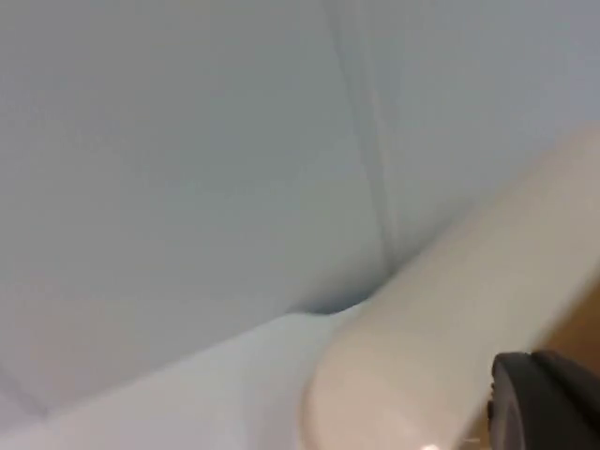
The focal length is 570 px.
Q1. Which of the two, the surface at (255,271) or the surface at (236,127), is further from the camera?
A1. surface at (255,271)

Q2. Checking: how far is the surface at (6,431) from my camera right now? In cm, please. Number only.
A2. 57.4

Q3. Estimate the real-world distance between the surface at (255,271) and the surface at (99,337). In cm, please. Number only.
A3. 15.9

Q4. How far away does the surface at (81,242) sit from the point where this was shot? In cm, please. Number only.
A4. 46.2

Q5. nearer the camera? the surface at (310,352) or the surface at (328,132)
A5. surface at (328,132)

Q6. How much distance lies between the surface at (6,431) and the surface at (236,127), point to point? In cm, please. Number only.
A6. 38.7

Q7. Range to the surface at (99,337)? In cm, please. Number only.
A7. 54.3

